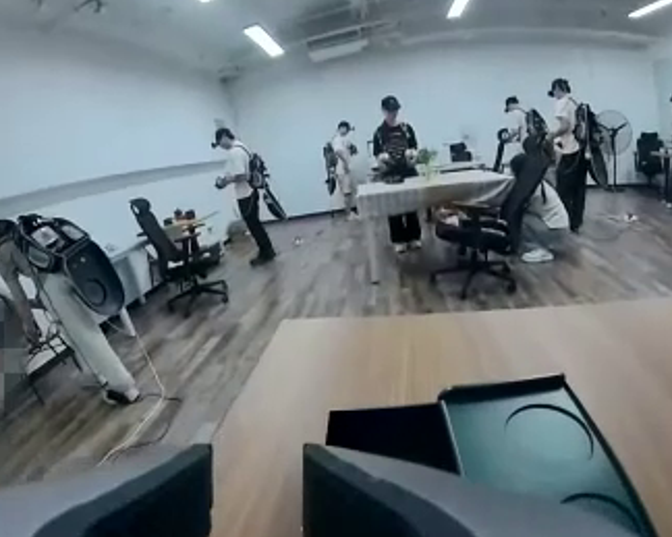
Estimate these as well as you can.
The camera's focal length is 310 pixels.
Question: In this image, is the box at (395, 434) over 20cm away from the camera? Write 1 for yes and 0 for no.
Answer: 1

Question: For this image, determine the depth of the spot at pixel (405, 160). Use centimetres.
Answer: 291cm

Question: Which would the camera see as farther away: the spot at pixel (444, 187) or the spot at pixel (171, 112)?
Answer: the spot at pixel (171, 112)

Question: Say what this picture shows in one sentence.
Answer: Several people wearing caps and backpack-like gear stand or bend around tables in a large room, seen from over a wooden table with gripper jaws at the bottom edge.

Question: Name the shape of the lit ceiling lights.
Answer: Long and rectangular

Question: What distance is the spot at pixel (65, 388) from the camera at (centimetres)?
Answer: 159cm

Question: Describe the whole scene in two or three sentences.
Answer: A large room with pale walls and a wood-look floor holds several people in caps, many with bulky gear on their backs, working around tables and black office chairs. A table with a light cloth stands towards the back, and a large fan is at the right. In the foreground, dark gripper jaws point towards a wooden table with an open, dark tray-like object on it.

